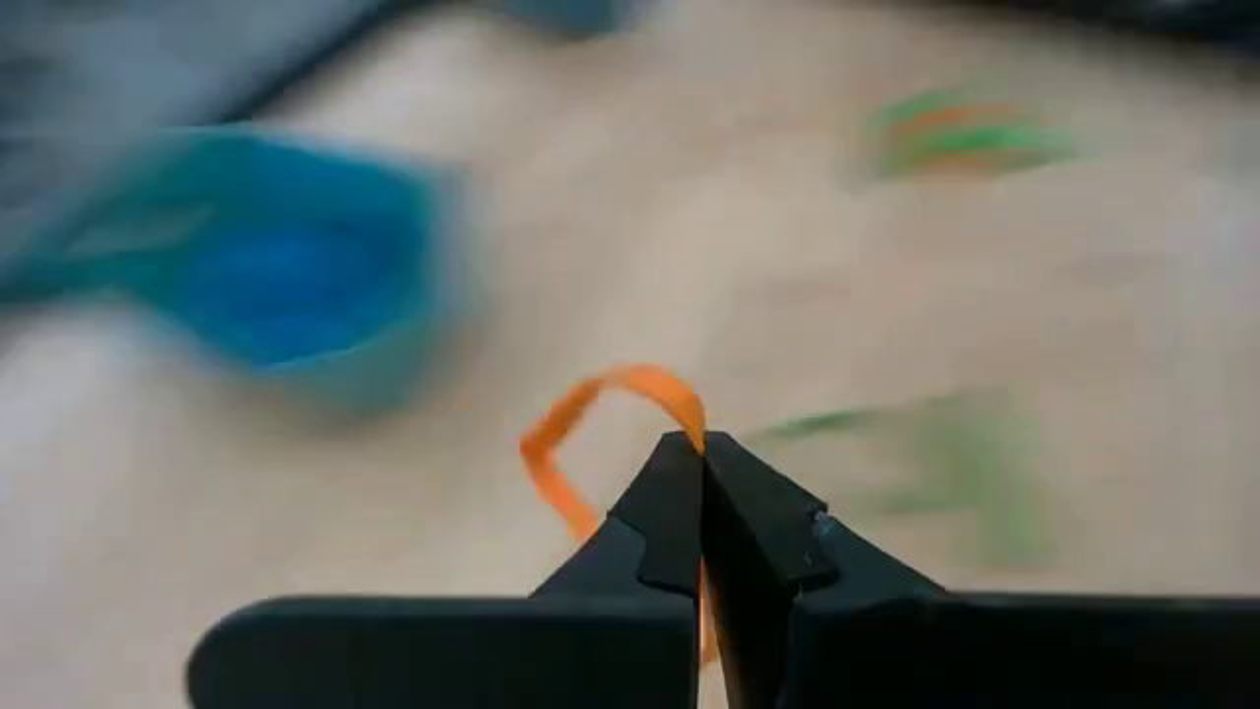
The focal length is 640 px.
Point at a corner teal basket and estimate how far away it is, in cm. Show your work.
Location: (278, 243)
Edge pixels: (214, 353), (277, 139)
Size in the image = √((277 - 214)² + (353 - 139)²) = 223 px
Physical size ≈ 9.6 cm
Depth = focal length × physical size / size in the image = 640 × 9.6 / 223 = 27.6 cm
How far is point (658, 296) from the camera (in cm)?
30.8
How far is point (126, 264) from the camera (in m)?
0.28
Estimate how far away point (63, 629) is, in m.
0.22
